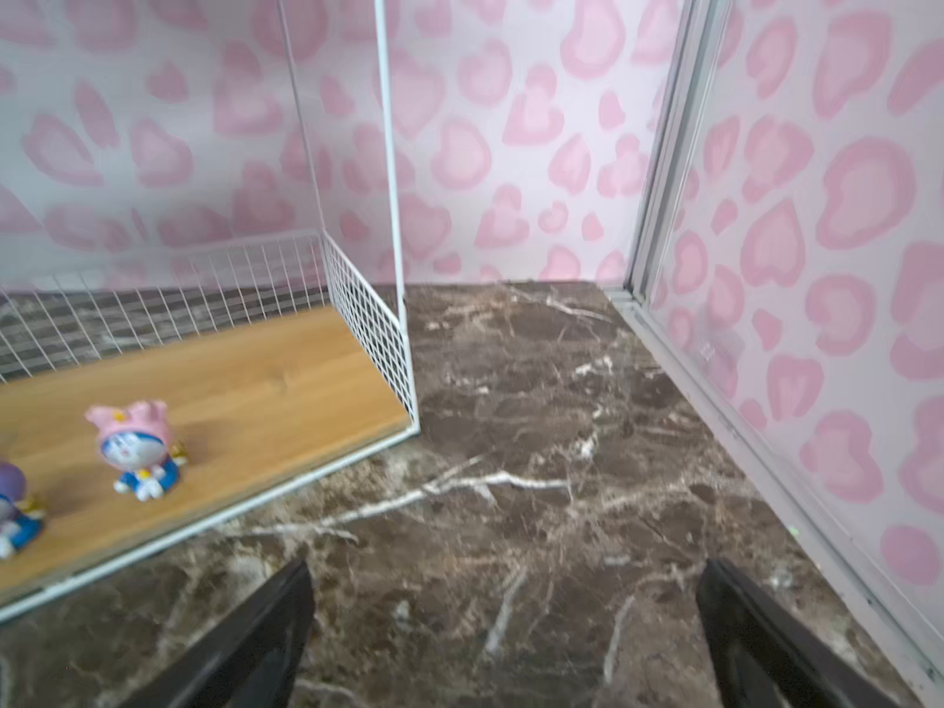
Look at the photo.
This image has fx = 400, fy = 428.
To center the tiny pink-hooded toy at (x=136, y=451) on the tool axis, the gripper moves 19 centimeters left and 4 centimeters down.
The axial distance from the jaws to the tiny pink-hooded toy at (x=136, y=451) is 10 centimeters.
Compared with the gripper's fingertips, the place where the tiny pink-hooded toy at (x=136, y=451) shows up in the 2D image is higher.
